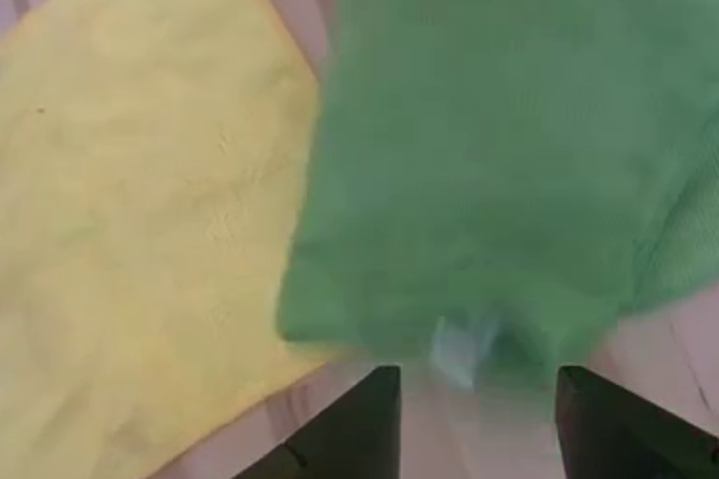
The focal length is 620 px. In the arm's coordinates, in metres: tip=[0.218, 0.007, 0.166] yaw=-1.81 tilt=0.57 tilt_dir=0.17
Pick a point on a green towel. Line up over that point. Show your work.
Green towel: pixel (556, 228)
Going straight down, the gripper lands at: (540, 383)
Offset right in the picture ~ 0.009 m
Offset up in the picture ~ 0.067 m
Picture right, in the arm's axes = (cos(yaw), sin(yaw)) = (cos(-1.81), sin(-1.81)) = (-0.237, -0.972)
Picture up, in the arm's axes = (-sin(yaw), cos(yaw)) = (0.972, -0.237)
Move = offset right * picture right + offset up * picture up = 0.009 * (-0.237, -0.972) + 0.067 * (0.972, -0.237) = (0.063, -0.025) m
Target = tip + move = (0.218, 0.007) + (0.063, -0.025) = (0.281, -0.018) m
Length of the move = sqrt(0.063**2 + (-0.025)**2) = 0.068 m
Lined up before moving (within 0.02 m)? 0.068 >= 0.02, so no
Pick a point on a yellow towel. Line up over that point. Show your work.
Yellow towel: pixel (75, 198)
Going straight down, the gripper lands at: (540, 383)
Offset right in the picture ~ -0.259 m
Offset up in the picture ~ 0.104 m
Picture right, in the arm's axes = (cos(yaw), sin(yaw)) = (cos(-1.81), sin(-1.81)) = (-0.237, -0.972)
Picture up, in the arm's axes = (-sin(yaw), cos(yaw)) = (0.972, -0.237)
Move = offset right * picture right + offset up * picture up = -0.259 * (-0.237, -0.972) + 0.104 * (0.972, -0.237) = (0.162, 0.227) m
Target = tip + move = (0.218, 0.007) + (0.162, 0.227) = (0.380, 0.234) m
Length of the move = sqrt(0.162**2 + 0.227**2) = 0.279 m
Lined up before moving (within 0.02 m)? 0.279 >= 0.02, so no
